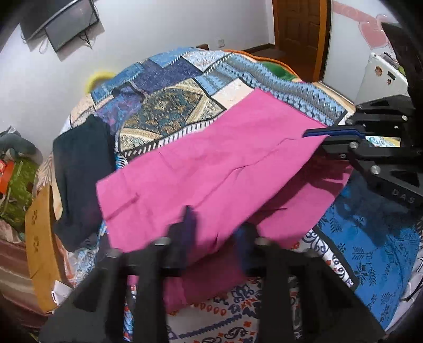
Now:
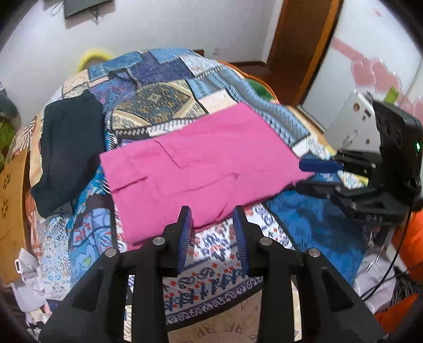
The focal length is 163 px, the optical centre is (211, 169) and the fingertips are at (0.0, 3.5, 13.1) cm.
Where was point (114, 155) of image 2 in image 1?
[110, 181]
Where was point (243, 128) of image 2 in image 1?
[266, 118]
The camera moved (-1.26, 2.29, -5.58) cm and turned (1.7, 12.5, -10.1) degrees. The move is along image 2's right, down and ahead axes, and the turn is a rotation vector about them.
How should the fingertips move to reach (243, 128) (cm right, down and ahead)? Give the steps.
Match in image 1: (266, 118)
Lens distortion: small
Corrected for the turn = (266, 118) rotated by (-1.7, -12.5, 10.1) degrees = (236, 133)
Disparity in x = 236 - 243 = -7 px, too small to triangulate
Estimated depth: about 32.8 cm
Right of the camera: about 6.5 cm
Down from the camera: about -8.7 cm
Offset = (right, down, depth) - fingertips = (6.5, -8.7, 32.8) - (0.0, 3.5, 13.1) = (6.5, -12.2, 19.7) cm
Is that point where the fingertips would close? no
